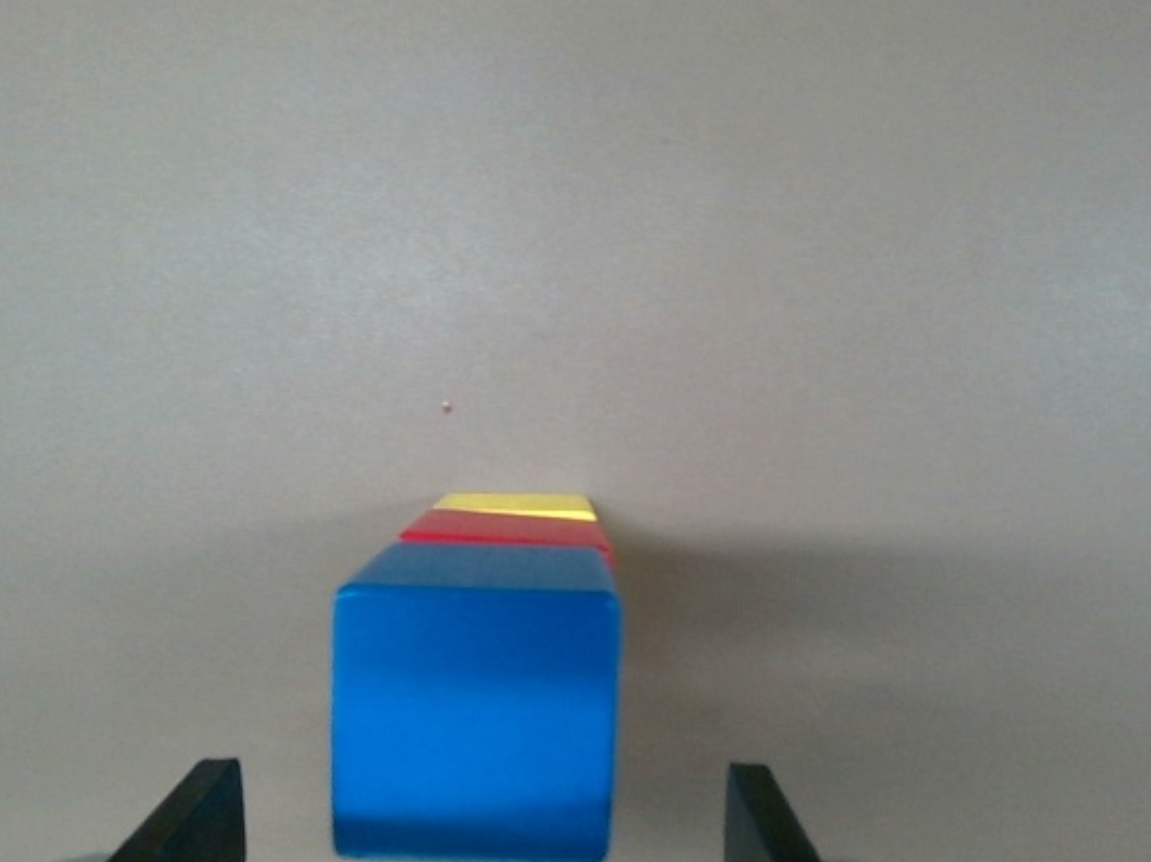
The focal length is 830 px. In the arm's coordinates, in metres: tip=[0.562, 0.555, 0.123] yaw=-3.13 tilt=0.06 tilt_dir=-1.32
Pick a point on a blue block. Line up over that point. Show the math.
Blue block: at (475, 707)
Going straight down, the gripper lands at: (493, 786)
Gap right in the picture ~ -0.001 m
Gap up in the picture ~ 0.025 m
Picture right, in the arm's axes = (cos(yaw), sin(yaw)) = (cos(-3.13), sin(-3.13)) = (-1.000, -0.012)
Picture up, in the arm's axes = (-sin(yaw), cos(yaw)) = (0.012, -1.000)
Move = gap right * picture right + gap up * picture up = -0.001 * (-1.000, -0.012) + 0.025 * (0.012, -1.000) = (0.001, -0.025) m
Target = tip + move = (0.562, 0.555) + (0.001, -0.025) = (0.563, 0.530) m
Distance to move = sqrt(0.001**2 + (-0.025)**2) = 0.025 m
Lined up already (within 0.02 m)? 0.025 >= 0.02, so no
